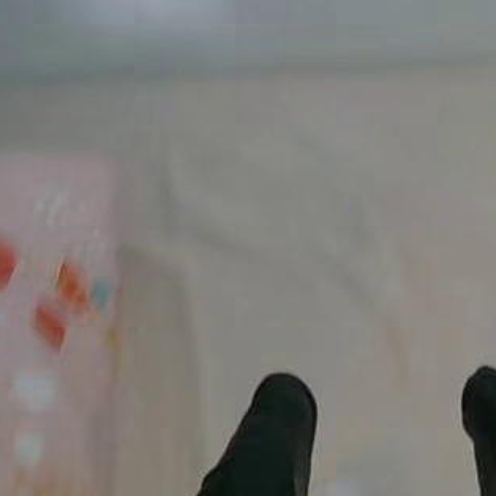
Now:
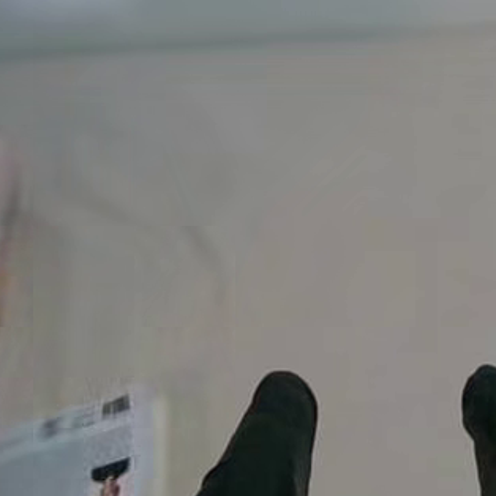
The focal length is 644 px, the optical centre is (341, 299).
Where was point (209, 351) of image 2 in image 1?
[412, 438]
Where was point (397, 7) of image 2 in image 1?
out of view
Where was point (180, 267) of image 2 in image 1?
[343, 323]
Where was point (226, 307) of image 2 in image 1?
[417, 376]
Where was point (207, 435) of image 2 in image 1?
out of view
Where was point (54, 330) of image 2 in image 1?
[197, 407]
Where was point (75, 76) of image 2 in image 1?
[166, 98]
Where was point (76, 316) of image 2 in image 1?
[222, 388]
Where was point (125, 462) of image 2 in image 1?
out of view
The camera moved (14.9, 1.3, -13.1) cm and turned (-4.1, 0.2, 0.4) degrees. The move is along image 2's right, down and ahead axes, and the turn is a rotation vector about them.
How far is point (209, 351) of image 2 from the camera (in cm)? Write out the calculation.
Match in image 1: (412, 438)
Lens distortion: small
Without the rotation = (412, 438) rotated by (4.1, -0.2, -0.4) degrees = (410, 390)
Shift in x = 410 - 209 = 201 px
Pixels from centre = 410 - 341 = 69 px
Depth = (focal length * move right - pixels from centre * move ahead) / shift = (644 * 14.9 - 69 * (-13.1)) / 201 = (9595.6 - (-903.9)) / 201 = 10499.5 / 201 = 52.2 cm
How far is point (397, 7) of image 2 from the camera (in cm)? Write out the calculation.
Match in image 1: out of view, so can't triangulate
Depth by eye ~ 93.3 cm
